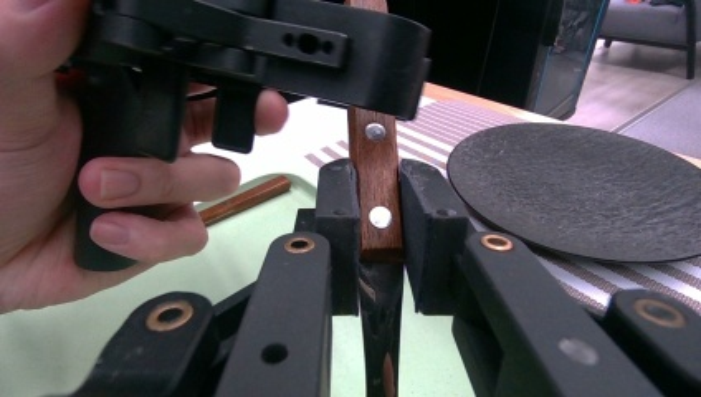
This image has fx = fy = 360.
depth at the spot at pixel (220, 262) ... 27.2 cm
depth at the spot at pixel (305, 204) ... 32.5 cm
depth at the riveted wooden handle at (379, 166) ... 9.1 cm
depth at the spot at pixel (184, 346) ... 5.0 cm
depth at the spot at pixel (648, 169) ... 31.7 cm
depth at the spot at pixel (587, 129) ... 36.7 cm
